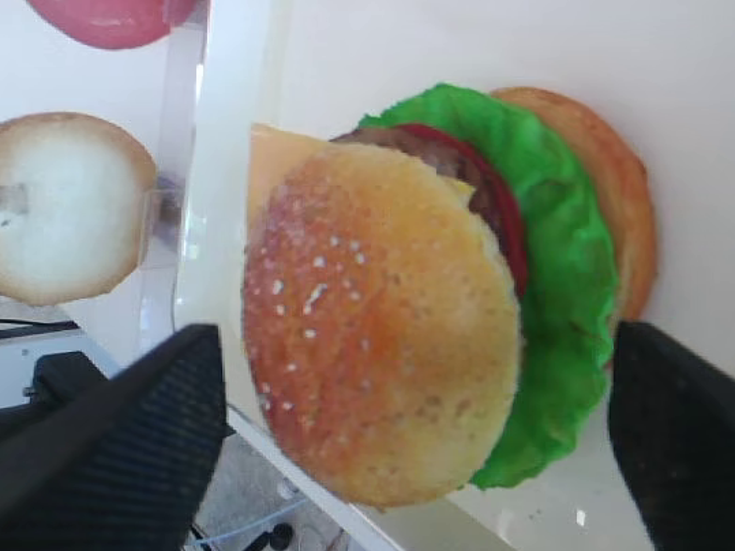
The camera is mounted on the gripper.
Question: I need to know whether the bun at pixel [67, 247] is less than 15 in from the hand's fingertips.
Answer: yes

Question: Quick check: fingertips to the lettuce, along the approach axis, how far? Measure in inches. Digits only.
Answer: 2.1

Question: How far left/right must the TCP travel to sit in line with the lettuce? Measure in inches. Digits only. Use signs: + is right.
Answer: 1.6

